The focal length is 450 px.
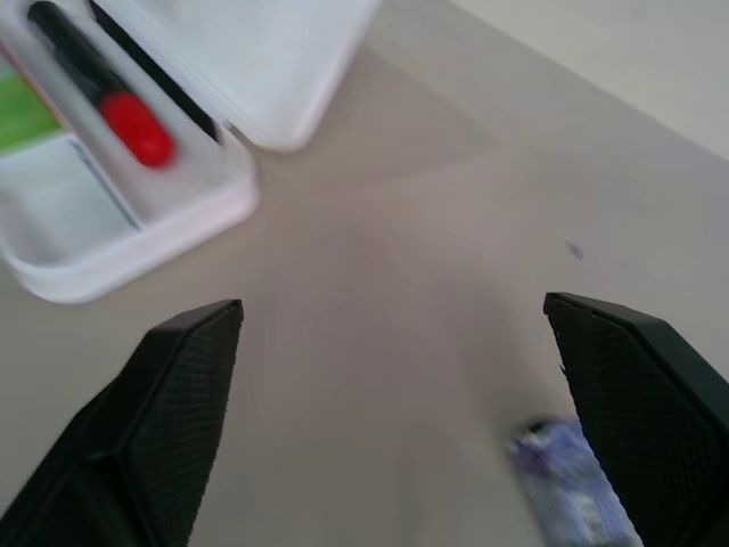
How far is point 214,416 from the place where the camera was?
0.268 ft

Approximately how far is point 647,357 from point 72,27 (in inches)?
10.94

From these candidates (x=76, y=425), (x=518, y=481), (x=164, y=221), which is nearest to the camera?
(x=76, y=425)

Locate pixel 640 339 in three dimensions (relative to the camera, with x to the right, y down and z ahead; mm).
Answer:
(45, 10, 71)

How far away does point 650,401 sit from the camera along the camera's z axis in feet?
0.217

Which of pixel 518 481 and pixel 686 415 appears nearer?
pixel 686 415

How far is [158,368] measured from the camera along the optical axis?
65 millimetres

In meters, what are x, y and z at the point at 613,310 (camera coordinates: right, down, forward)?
(0.047, 0.007, 0.083)

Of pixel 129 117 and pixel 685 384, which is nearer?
pixel 685 384

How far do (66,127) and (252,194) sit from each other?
85mm

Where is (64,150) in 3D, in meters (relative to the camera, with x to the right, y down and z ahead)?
(-0.124, -0.052, 0.187)

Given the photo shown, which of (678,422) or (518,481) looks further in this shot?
(518,481)

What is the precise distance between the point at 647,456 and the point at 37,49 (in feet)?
0.988

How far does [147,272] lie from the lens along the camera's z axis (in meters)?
0.163

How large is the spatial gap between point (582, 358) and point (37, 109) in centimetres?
22.4

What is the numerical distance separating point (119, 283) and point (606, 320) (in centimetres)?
15.2

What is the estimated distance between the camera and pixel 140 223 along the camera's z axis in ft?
0.554

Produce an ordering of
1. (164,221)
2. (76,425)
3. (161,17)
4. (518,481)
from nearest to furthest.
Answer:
(76,425), (518,481), (164,221), (161,17)

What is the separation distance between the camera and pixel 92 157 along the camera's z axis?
0.177 metres

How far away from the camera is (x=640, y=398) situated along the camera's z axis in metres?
0.068

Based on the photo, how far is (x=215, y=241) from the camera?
6.74 inches

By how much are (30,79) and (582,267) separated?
0.853 ft

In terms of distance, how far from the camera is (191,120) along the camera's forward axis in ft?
0.674
